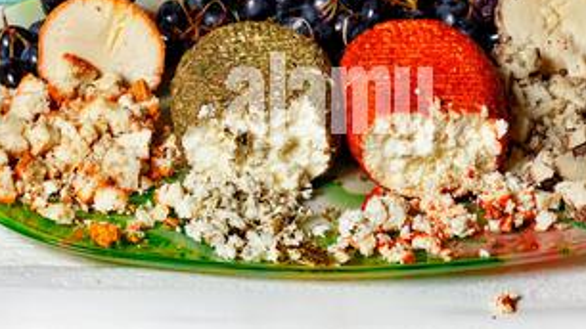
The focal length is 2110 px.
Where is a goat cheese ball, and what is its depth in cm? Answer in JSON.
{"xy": [424, 108], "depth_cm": 93.1}
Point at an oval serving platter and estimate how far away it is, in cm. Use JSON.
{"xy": [341, 180], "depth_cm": 96.0}
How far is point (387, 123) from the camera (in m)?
0.933
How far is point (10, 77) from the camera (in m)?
0.996
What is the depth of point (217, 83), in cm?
95.0
